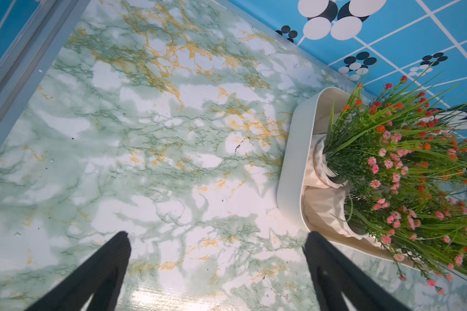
Moving straight along its axis, the tool tip reaches the level of the potted gypsophila located at (393, 150) after 14.8 cm.
To be in line with the potted gypsophila located at (393, 150), the fingertips should slide 24.0 cm to the right.
